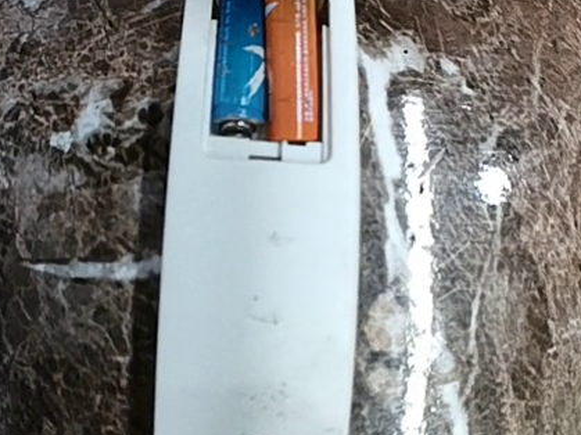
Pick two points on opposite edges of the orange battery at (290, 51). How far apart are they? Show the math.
Actual span ≈ 1.0 cm
Endpoints: (267, 52), (320, 51)
Span in pixels = √((320 − 267)² + (52 − 51)²) = 53 px
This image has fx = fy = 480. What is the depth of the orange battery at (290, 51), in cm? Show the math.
Distance = focal length × actual span ÷ span in pixels = 480 × 1.0 ÷ 53 = 9.1 cm
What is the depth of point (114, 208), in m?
0.107
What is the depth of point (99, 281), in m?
0.104
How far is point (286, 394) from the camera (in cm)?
7.9
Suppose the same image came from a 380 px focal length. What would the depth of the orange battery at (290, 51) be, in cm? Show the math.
Distance = focal length × actual span ÷ span in pixels = 380 × 1.0 ÷ 53 = 7.2 cm
